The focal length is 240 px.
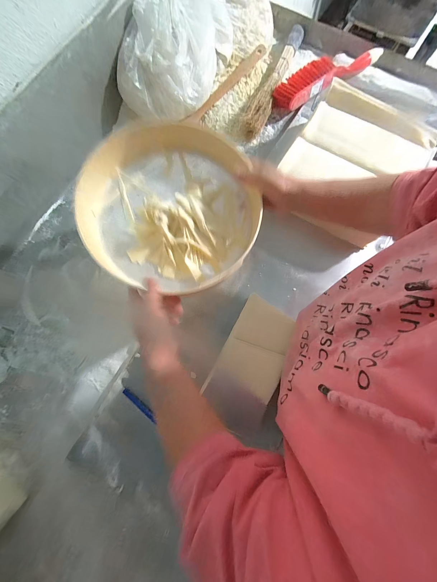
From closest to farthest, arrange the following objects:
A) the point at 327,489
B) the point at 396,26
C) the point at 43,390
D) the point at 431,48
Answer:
the point at 327,489
the point at 43,390
the point at 396,26
the point at 431,48

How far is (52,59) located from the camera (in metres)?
0.46

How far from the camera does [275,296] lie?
0.53 meters

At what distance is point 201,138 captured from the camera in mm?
416

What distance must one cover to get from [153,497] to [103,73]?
0.93 meters

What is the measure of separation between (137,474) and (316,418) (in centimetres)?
40.5

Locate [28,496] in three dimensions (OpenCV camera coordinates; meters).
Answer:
(-0.382, 0.415, 0.476)

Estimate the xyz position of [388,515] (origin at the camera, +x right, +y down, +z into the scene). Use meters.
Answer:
(0.093, 0.122, 0.128)

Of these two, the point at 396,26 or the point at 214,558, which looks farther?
the point at 396,26

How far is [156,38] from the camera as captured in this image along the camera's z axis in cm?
53.6

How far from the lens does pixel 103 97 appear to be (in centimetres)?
59.1

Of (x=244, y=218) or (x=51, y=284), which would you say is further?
(x=51, y=284)

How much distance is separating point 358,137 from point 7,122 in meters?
0.71

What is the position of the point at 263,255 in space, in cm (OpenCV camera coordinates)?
(10.4, -8.2, 55.1)

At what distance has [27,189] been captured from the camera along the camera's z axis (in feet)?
1.82

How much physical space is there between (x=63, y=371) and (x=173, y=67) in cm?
73.4

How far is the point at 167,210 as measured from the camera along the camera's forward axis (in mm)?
442

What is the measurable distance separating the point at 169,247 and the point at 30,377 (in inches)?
17.42

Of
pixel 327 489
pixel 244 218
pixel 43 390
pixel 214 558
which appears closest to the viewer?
pixel 327 489

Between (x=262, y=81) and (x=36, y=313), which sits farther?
(x=262, y=81)

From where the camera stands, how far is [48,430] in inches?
19.78

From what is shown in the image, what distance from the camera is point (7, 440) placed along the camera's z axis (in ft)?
1.64

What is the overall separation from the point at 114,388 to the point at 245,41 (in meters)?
0.97
